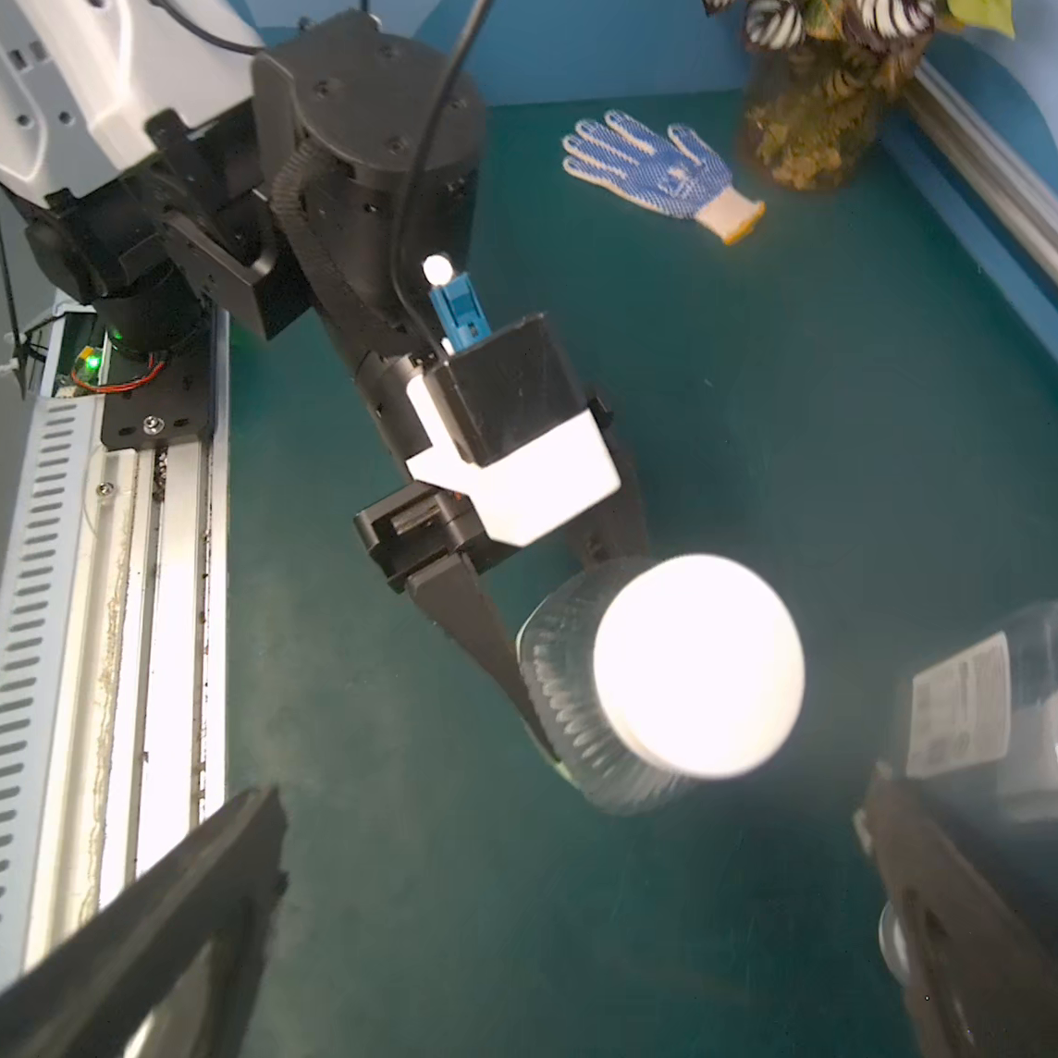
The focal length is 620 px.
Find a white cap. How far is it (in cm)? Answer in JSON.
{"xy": [699, 670], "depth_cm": 11.4}
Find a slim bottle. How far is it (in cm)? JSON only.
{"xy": [1044, 724], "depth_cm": 27.5}
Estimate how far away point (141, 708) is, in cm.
36.7
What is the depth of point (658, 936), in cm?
33.2
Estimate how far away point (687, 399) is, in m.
0.521
